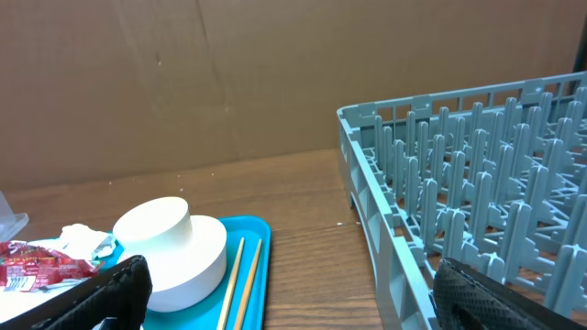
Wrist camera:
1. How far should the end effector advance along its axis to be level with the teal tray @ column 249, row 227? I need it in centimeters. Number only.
26.5
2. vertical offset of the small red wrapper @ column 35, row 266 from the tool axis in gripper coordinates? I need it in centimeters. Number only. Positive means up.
-19.0
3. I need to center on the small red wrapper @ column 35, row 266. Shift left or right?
left
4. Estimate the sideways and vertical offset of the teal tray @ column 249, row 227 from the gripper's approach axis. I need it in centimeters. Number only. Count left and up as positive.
(5.8, -18.0)
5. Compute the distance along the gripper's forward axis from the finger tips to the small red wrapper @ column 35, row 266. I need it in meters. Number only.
0.199
